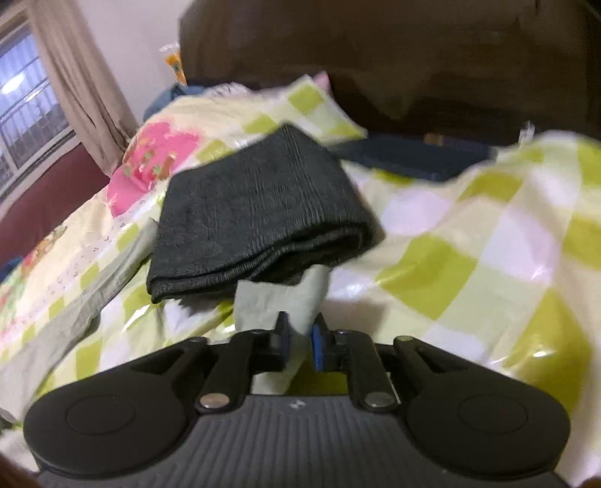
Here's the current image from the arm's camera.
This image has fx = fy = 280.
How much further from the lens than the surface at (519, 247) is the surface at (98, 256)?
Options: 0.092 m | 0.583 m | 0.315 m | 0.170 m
0.315 m
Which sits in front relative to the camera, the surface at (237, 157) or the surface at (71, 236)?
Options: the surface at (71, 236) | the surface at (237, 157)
the surface at (237, 157)
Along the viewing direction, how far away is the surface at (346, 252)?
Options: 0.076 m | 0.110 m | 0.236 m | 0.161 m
0.236 m
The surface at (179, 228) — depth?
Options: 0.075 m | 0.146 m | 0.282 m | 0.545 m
0.282 m
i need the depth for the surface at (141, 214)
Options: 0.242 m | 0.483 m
0.483 m
